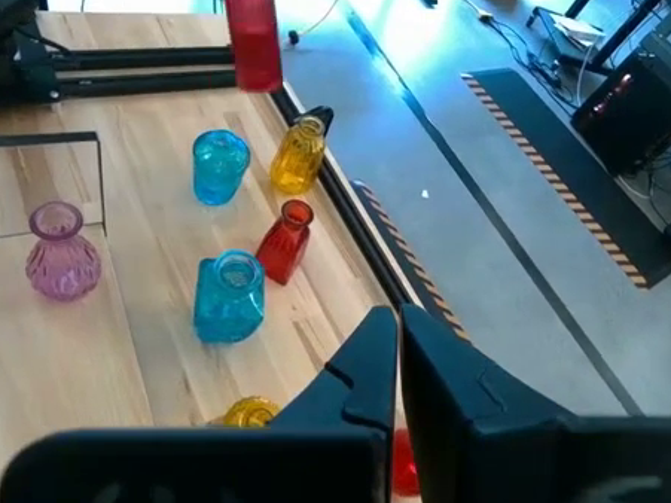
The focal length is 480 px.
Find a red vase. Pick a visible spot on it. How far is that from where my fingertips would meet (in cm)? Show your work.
Where the fingertips would meet: at (398, 325), depth ≈ 10.9 cm
Red vase: at (284, 243), depth ≈ 56.1 cm
Ahead = object depth - fingertip depth = 56.1 - 10.9 = 45.2 cm
Right of the fingertips ≈ -8.8 cm
Down from the fingertips ≈ -1.8 cm
Distance = √(ahead² + right² + down²) = √(45.2² + (-8.8)² + (-1.8)²) = 46.1 cm
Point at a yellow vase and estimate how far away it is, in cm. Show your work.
Location: (293, 168)
Edges: (282, 146), (319, 164)
Size in the image = √((319 - 282)² + (164 - 146)²) = 41 px
Real size ≈ 5.6 cm
Depth = focal length × real size / size in the image = 480 × 5.6 / 41 = 65.6 cm
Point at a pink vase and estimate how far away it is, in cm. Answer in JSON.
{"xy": [63, 267], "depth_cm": 41.5}
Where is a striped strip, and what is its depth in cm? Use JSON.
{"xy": [509, 125], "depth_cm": 263.4}
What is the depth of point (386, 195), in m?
2.001
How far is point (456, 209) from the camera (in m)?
2.105
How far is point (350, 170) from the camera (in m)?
2.015
